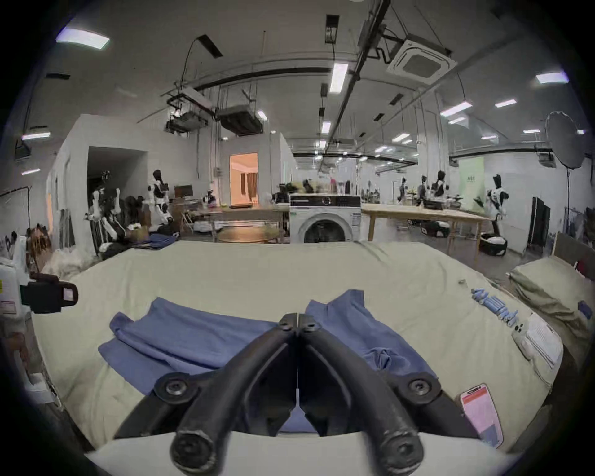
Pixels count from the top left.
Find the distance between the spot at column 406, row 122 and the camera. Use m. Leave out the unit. 5.341
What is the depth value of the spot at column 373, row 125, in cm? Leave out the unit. 735.8
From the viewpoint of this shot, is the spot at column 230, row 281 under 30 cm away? no
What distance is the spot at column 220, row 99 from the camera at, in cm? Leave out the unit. 455.9
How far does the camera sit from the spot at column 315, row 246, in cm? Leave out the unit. 97.4
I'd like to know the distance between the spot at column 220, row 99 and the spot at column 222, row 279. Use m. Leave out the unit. 6.880
